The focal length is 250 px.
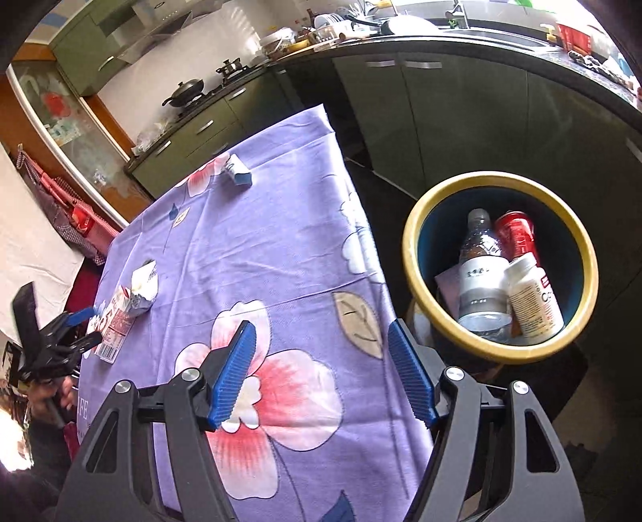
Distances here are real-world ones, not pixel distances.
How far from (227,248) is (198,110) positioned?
167.4 cm

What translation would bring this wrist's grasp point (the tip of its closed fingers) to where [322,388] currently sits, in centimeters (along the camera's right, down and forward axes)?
(0.1, 4.6, 2.1)

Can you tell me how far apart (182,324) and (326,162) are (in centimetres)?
25.3

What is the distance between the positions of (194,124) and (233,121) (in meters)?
0.293

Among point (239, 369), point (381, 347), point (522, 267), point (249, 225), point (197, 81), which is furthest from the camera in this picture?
point (197, 81)

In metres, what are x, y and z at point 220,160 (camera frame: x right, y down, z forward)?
(-0.190, -0.201, 0.422)

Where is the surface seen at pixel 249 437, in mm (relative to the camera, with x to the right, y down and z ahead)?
(-51, 127, 145)

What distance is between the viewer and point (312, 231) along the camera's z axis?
0.772 feet

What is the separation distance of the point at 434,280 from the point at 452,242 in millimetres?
59

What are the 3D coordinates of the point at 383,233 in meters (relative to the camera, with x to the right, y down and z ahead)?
(0.287, -0.138, 1.071)

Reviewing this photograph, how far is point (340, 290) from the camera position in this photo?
18.5 centimetres

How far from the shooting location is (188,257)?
12.06 inches

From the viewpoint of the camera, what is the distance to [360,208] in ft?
0.736

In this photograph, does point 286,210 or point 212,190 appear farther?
point 212,190

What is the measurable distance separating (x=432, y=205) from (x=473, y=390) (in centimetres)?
24.4

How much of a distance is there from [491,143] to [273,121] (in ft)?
5.256

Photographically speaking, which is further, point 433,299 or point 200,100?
point 200,100

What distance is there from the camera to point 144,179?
4.721 feet

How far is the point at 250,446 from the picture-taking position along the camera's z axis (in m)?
0.140

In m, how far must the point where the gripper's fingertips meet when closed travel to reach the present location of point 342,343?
0.041

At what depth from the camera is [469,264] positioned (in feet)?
0.769

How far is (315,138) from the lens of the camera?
1.123ft

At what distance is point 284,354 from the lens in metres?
0.176

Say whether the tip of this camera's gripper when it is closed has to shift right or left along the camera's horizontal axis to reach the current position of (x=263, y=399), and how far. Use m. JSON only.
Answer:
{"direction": "left", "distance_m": 0.042}

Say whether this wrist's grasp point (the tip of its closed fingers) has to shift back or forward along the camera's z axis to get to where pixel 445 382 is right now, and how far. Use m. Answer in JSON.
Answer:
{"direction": "back", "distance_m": 0.060}

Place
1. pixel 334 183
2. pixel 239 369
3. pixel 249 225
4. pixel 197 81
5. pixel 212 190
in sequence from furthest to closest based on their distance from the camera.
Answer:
pixel 197 81, pixel 212 190, pixel 249 225, pixel 334 183, pixel 239 369

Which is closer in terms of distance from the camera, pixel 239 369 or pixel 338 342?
pixel 239 369
